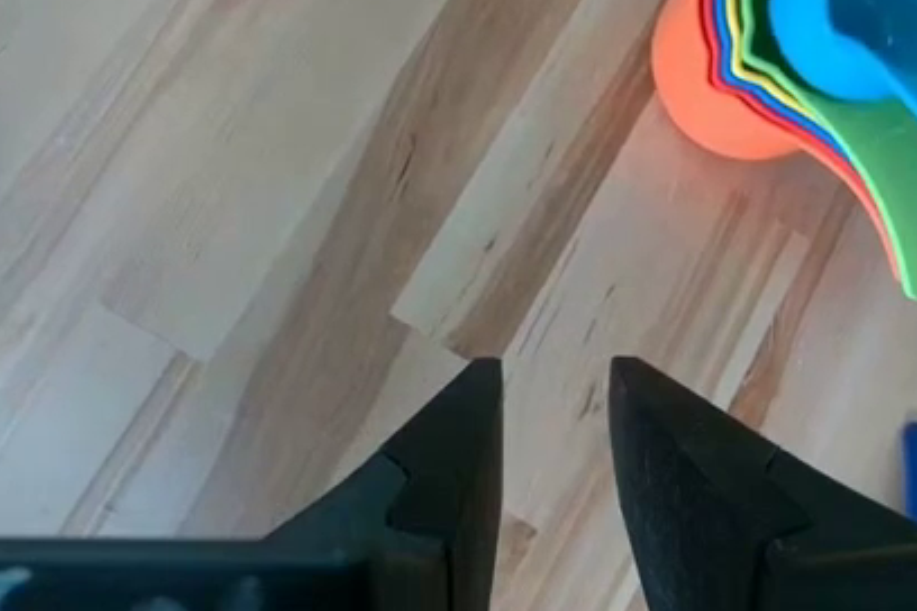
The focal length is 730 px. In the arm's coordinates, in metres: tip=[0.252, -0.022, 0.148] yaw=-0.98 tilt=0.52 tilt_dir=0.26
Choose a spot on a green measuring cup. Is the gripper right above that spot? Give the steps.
Green measuring cup: at (900, 160)
Spot straight below the gripper: (445, 382)
Gap right in the picture ≈ 0.141 m
Gap up in the picture ≈ 0.073 m
Picture right, in the arm's axes = (cos(yaw), sin(yaw)) = (cos(-0.98), sin(-0.98)) = (0.557, -0.830)
Picture up, in the arm's axes = (-sin(yaw), cos(yaw)) = (0.830, 0.557)
Move = gap right * picture right + gap up * picture up = 0.141 * (0.557, -0.830) + 0.073 * (0.830, 0.557) = (0.139, -0.076) m
Goal = tip + move = (0.252, -0.022) + (0.139, -0.076) = (0.391, -0.098) m
Length of the move = sqrt(0.139^2 + (-0.076)^2) = 0.158 m
Lined up (within 0.02 m)? 0.158 >= 0.02, so no
